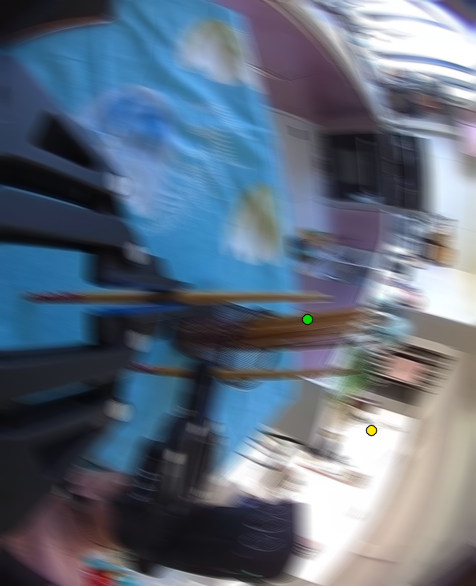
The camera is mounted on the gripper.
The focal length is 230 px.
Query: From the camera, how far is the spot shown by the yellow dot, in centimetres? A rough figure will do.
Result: 363 cm
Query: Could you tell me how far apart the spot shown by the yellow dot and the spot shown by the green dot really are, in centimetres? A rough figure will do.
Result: 528 cm
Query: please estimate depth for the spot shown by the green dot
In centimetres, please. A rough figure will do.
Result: 23 cm
